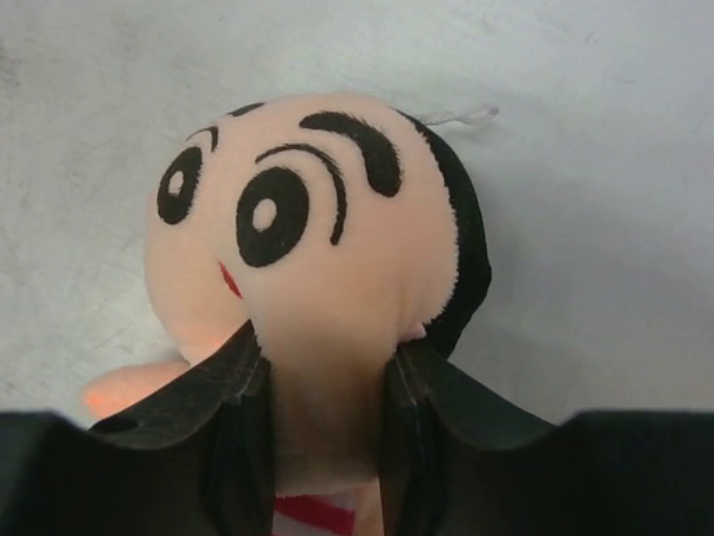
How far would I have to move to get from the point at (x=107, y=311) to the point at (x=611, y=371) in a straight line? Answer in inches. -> Looks like 7.4 in.
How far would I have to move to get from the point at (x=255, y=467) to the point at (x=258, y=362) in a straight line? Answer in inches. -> Looks like 0.8 in.
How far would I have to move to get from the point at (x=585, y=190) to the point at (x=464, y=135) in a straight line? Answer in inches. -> Looks like 1.7 in.
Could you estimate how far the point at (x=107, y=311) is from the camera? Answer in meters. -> It's about 0.217 m away.
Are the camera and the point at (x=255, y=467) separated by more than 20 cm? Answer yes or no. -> No.
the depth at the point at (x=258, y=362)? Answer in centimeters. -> About 10.3 cm from the camera.
